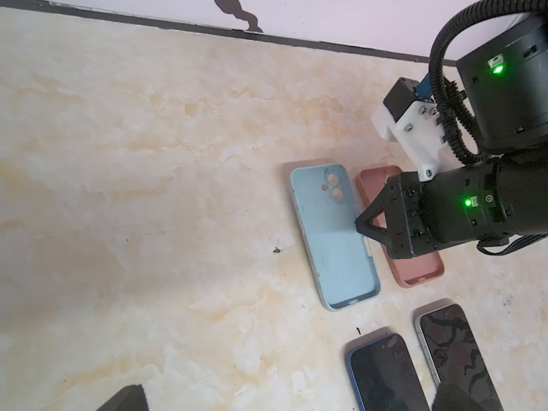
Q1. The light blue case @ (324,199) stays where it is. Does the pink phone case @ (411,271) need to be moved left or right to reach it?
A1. left

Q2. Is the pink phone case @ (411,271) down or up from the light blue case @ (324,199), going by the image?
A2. down

